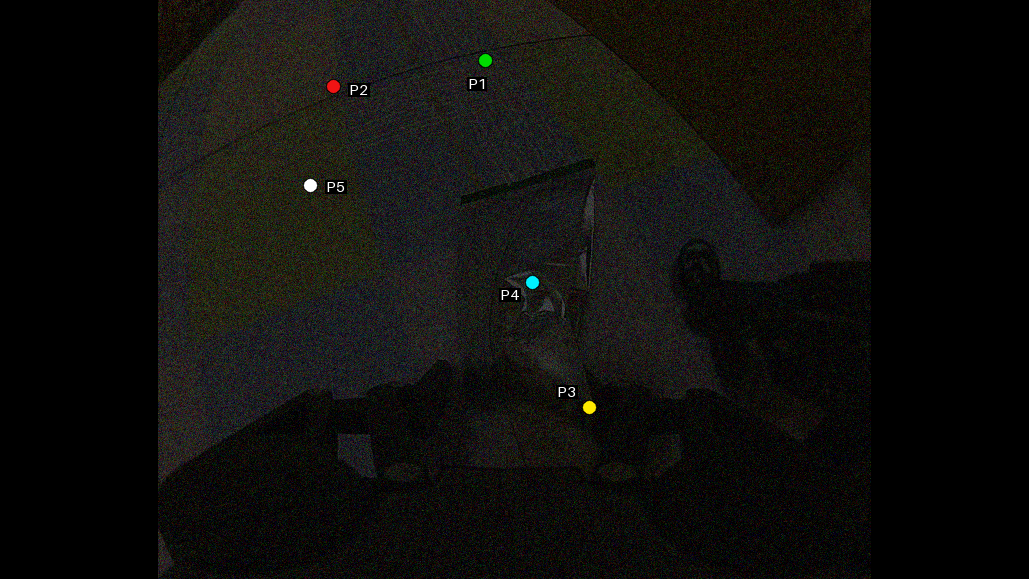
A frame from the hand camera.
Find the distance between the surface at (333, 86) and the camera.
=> 24.4 centimeters or so.
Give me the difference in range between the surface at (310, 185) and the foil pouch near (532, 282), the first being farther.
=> Roughly 9.8 centimeters farther from the camera.
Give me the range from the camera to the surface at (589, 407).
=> 9.8 centimeters or so.
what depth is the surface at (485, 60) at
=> It's roughly 26.3 centimeters from the lens.
